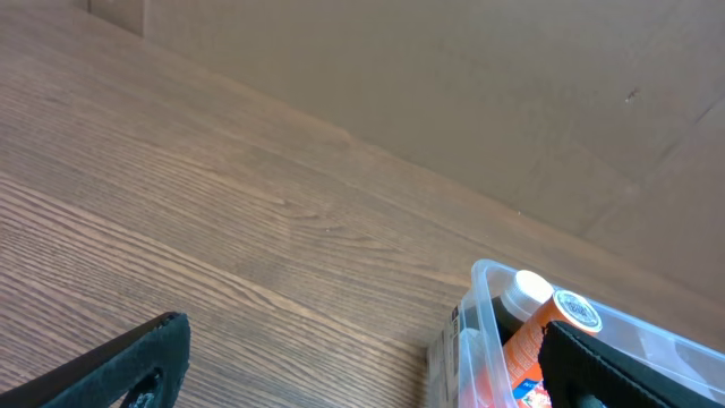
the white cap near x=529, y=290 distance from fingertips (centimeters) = 18
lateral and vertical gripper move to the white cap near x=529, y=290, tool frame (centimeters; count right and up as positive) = 11, -8
